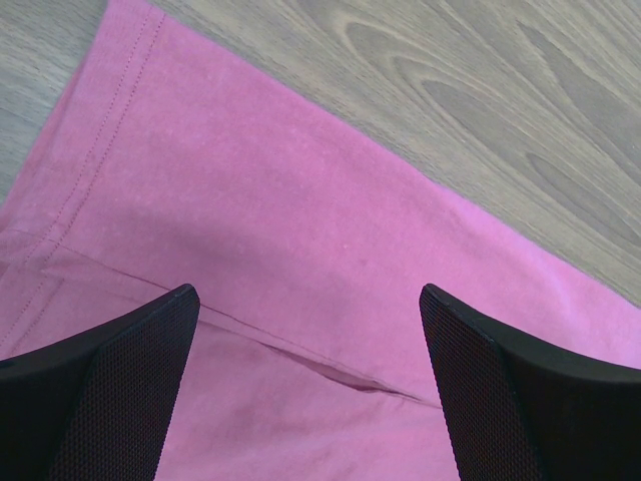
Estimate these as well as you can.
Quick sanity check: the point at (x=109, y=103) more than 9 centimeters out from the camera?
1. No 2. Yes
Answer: 2.
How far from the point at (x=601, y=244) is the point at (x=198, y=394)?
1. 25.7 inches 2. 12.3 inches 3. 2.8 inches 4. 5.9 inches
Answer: 2.
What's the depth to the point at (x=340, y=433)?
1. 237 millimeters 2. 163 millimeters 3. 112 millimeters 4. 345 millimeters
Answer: 1.
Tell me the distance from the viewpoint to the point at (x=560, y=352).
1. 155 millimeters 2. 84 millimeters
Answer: 2.
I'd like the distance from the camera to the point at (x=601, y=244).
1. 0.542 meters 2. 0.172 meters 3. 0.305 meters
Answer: 3.
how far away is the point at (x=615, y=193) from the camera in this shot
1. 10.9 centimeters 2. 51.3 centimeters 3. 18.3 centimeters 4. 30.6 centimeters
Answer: 4.
